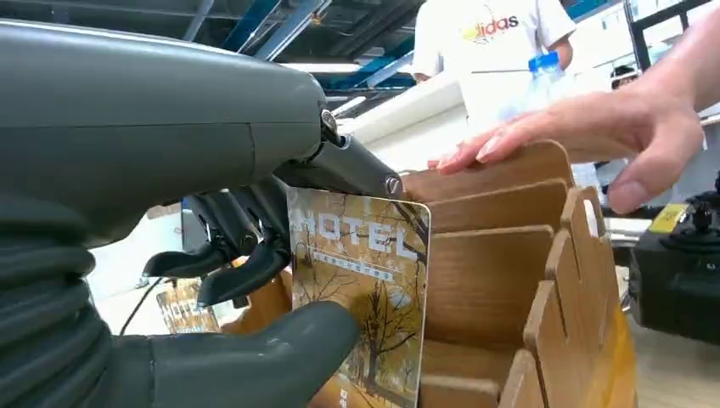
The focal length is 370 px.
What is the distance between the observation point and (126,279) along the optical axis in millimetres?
1310

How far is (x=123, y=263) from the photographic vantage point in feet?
4.303

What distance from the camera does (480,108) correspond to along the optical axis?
42.6cm

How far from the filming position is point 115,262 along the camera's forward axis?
1.297 m

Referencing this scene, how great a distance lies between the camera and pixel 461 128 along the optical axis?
653 millimetres

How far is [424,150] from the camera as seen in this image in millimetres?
730

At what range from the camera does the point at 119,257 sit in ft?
4.277
